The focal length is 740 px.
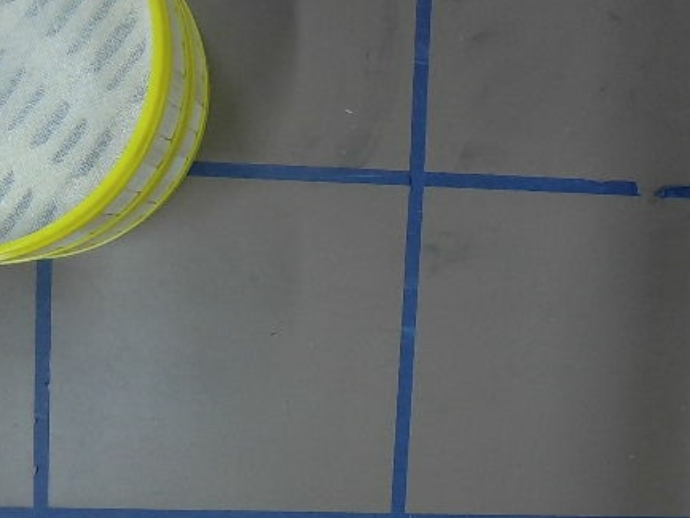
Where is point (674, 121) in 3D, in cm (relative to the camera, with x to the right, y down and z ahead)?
(22.5, -9.4, 49.3)

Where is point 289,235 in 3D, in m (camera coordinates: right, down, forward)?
(-0.037, -0.016, 0.495)

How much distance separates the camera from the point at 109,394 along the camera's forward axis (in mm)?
501

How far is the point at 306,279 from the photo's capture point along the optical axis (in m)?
0.497

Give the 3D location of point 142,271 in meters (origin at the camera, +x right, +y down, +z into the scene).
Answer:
(-0.134, 0.009, 0.495)

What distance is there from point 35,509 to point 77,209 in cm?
25.2

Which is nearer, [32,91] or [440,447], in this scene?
[32,91]

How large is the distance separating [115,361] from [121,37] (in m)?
0.215

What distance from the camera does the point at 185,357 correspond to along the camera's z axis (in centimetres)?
50.0

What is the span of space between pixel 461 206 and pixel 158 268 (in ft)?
0.677

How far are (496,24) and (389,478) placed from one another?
31.7 cm

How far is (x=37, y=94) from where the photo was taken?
399 millimetres

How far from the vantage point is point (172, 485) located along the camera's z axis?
19.93 inches

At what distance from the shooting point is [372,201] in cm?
49.4

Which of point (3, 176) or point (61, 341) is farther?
point (61, 341)

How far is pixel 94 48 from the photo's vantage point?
15.65 inches

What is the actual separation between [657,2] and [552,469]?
328 millimetres

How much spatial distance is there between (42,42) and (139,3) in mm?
55

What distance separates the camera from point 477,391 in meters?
0.505

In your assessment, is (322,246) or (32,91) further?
(322,246)

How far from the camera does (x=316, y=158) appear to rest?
1.611ft
